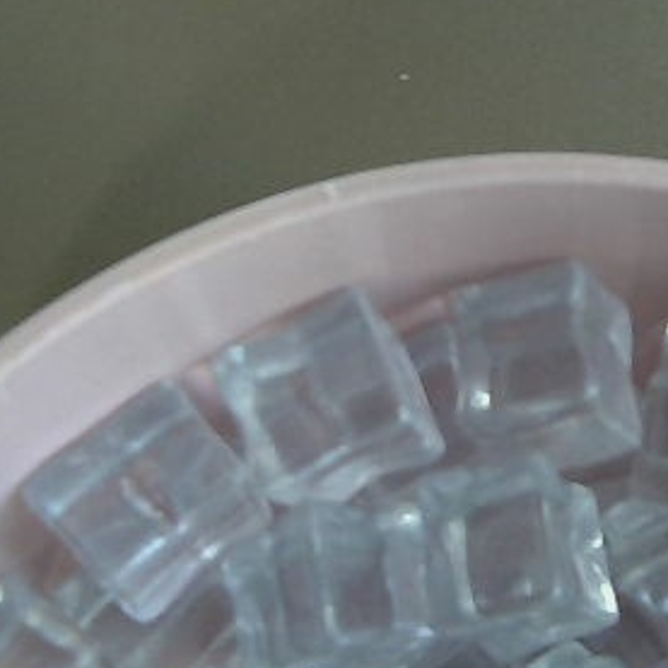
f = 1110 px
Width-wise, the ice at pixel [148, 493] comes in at 25 millimeters.
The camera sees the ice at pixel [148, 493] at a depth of 154 millimeters.
